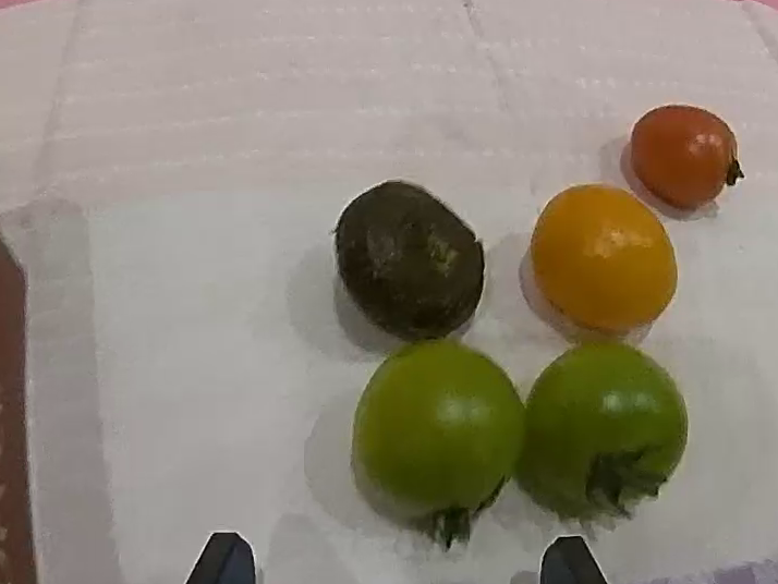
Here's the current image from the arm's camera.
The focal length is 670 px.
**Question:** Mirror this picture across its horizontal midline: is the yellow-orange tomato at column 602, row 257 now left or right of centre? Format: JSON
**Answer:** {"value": "right"}

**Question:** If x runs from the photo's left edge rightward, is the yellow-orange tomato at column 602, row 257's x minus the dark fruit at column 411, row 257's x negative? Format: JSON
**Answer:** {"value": "no"}

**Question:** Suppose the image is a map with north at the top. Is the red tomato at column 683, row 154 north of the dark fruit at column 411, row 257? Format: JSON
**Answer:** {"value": "yes"}

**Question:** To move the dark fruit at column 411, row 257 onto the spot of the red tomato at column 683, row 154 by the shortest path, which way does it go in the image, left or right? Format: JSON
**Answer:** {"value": "right"}

